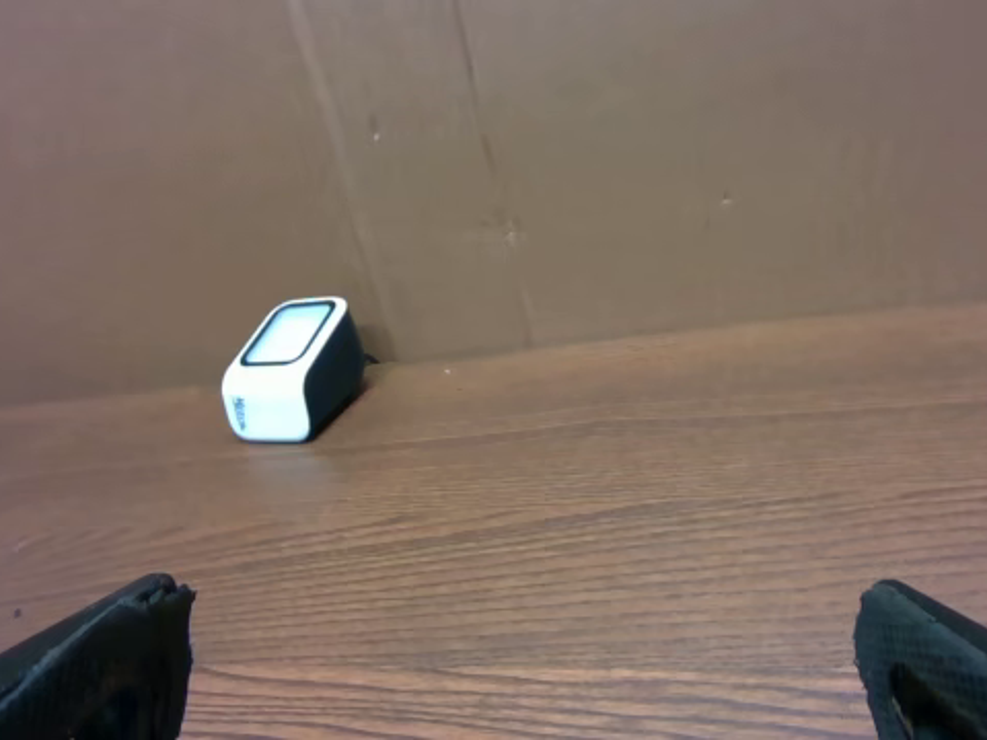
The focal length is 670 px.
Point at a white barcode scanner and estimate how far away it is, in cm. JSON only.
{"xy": [290, 383], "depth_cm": 55.2}
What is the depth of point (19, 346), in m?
0.813
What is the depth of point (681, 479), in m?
0.420
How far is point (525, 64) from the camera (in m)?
0.549
